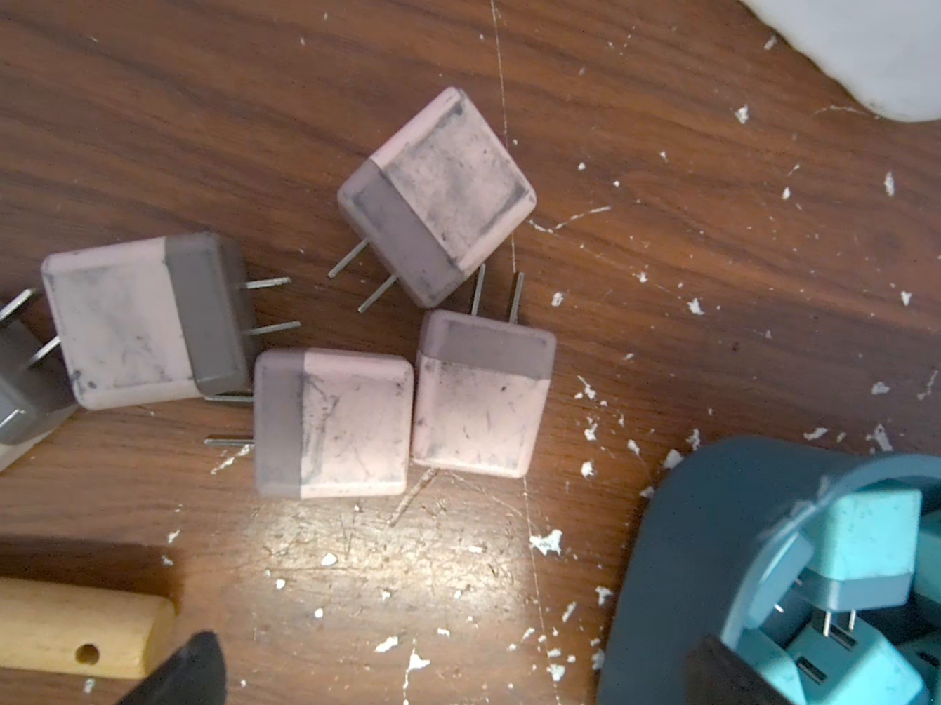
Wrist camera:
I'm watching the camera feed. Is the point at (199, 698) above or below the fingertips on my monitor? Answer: Below
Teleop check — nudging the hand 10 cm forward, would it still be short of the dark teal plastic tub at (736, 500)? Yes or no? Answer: No
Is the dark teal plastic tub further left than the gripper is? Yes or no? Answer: No
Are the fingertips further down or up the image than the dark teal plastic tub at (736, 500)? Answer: Down
